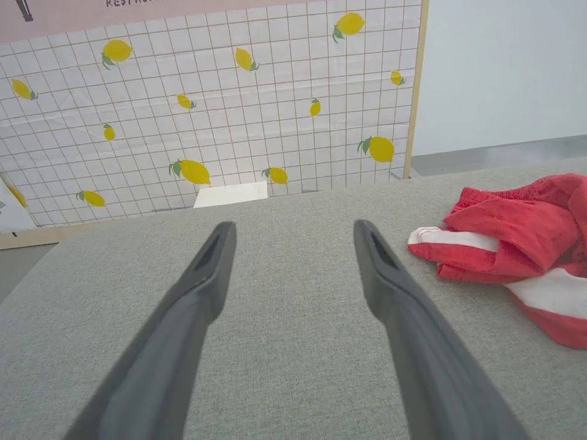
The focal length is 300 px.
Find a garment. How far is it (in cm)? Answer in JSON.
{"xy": [539, 237], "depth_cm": 21.5}
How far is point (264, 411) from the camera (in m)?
0.198
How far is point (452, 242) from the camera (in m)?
0.264
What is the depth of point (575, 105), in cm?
111.2
